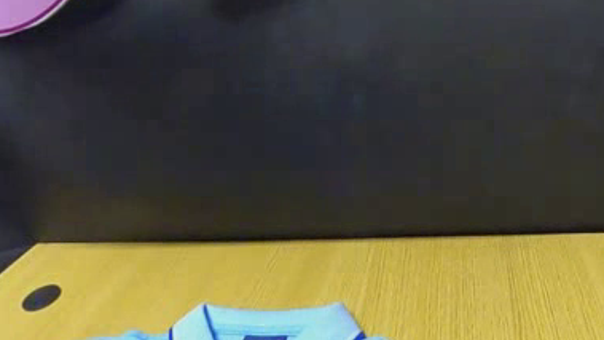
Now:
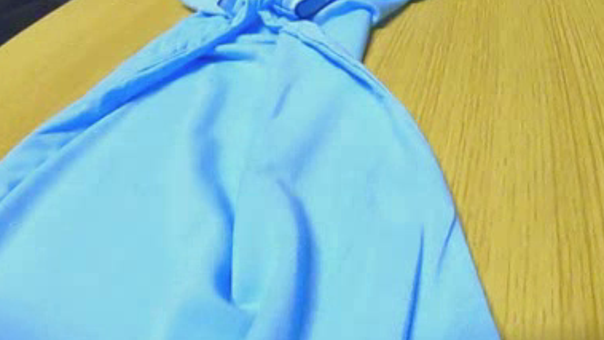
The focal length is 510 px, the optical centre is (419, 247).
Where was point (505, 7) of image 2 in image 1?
out of view
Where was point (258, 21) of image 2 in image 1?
out of view
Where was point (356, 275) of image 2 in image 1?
out of view
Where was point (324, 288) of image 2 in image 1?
out of view
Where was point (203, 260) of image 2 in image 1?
out of view
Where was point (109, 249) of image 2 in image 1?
out of view
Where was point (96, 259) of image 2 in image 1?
out of view
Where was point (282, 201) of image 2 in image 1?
out of view
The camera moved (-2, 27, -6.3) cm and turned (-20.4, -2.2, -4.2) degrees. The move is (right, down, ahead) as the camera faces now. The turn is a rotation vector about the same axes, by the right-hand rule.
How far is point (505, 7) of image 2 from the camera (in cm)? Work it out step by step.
In image 1: out of view, so can't triangulate
Depth ~ 37.4 cm
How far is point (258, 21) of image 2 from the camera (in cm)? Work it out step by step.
In image 1: out of view, so can't triangulate
Depth ~ 32.6 cm
